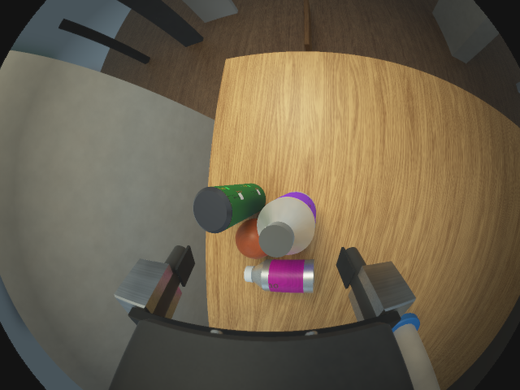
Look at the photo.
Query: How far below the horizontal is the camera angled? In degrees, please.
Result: 71°.
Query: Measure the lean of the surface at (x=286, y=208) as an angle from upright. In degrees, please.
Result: 33°.
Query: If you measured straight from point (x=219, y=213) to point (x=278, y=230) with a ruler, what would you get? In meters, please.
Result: 0.07 m.
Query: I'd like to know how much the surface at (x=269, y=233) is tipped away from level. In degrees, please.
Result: 0°.
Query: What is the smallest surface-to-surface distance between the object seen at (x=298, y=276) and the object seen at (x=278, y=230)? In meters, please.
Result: 0.04 m.
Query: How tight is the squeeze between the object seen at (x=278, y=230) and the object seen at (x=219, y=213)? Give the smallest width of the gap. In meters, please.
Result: 0.02 m.
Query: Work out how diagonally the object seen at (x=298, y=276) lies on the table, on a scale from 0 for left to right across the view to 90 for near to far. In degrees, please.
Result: 6°.
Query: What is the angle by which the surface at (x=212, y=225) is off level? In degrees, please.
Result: 0°.
